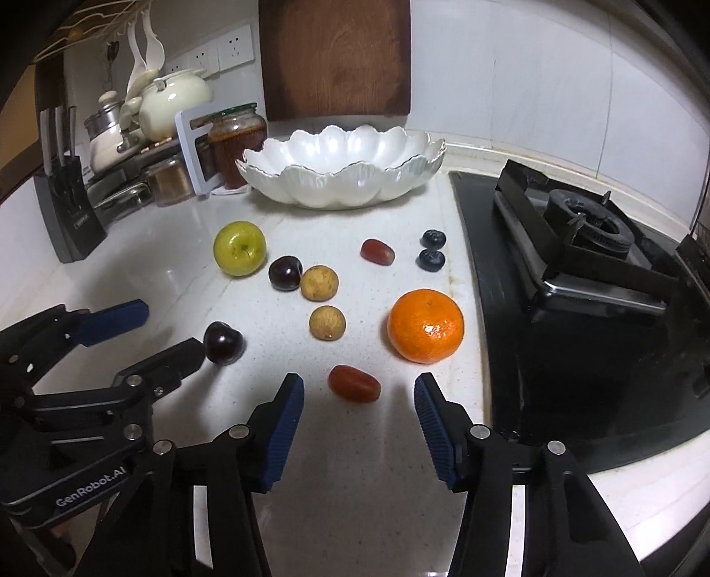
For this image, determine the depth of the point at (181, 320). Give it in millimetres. The point at (181, 320) sits about 195 millimetres away.
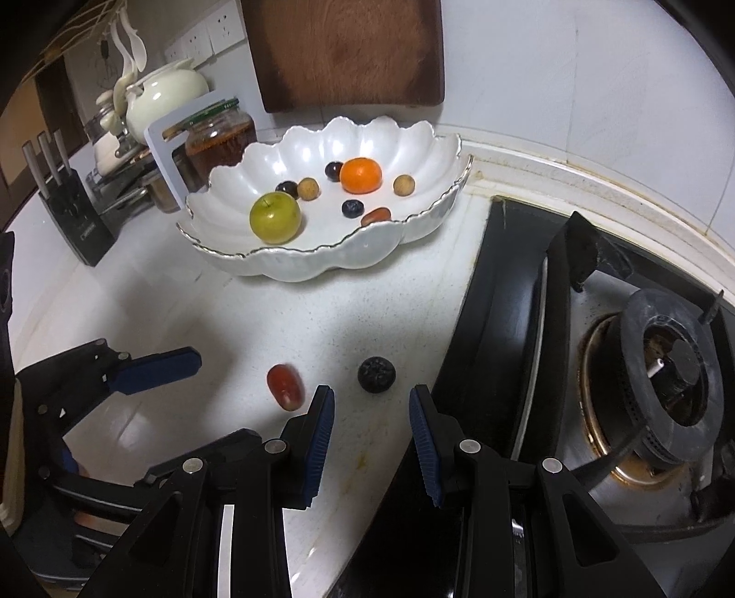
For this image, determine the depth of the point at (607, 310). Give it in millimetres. The point at (607, 310) sits about 165 millimetres away.
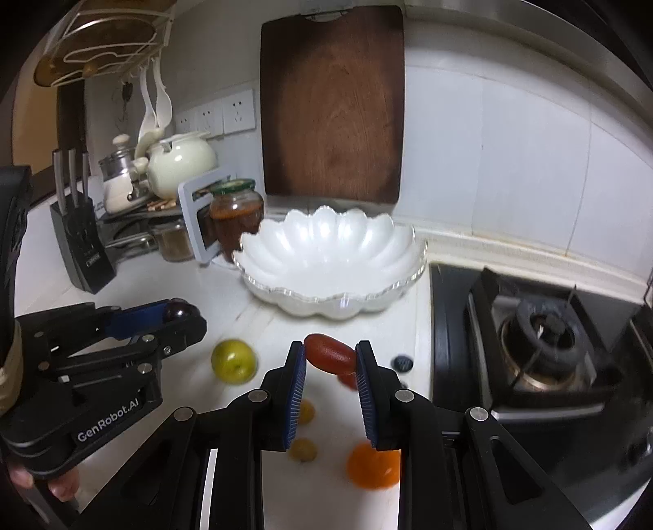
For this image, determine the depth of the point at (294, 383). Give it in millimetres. The point at (294, 383) sits about 85 millimetres away.
